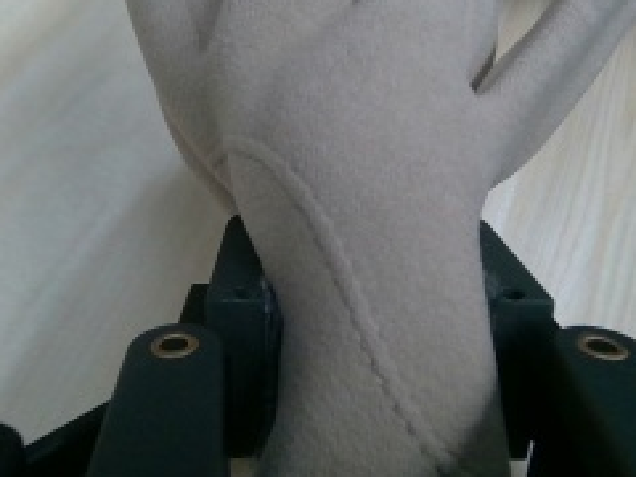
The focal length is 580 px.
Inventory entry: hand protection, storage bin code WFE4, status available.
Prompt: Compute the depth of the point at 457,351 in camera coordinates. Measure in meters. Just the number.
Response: 0.075

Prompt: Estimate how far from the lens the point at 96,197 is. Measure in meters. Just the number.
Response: 0.183

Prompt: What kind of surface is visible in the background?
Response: A light, wood-grained surface

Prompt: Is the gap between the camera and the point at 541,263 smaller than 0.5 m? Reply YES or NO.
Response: YES

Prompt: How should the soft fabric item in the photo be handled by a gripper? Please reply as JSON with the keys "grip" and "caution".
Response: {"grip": "Close the jaws gently on a gathered fold of the fabric", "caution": "Avoid snagging or pulling on the stitched seam"}

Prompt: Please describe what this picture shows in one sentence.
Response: A pale greyish-beige fabric glove with a curved seam is positioned between the dark jaws of a gripper, above a light, wood-grained surface.

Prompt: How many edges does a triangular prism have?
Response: Nine edges

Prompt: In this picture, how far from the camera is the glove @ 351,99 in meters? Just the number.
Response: 0.083

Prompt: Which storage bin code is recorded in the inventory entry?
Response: The recorded storage bin code is WFE4.

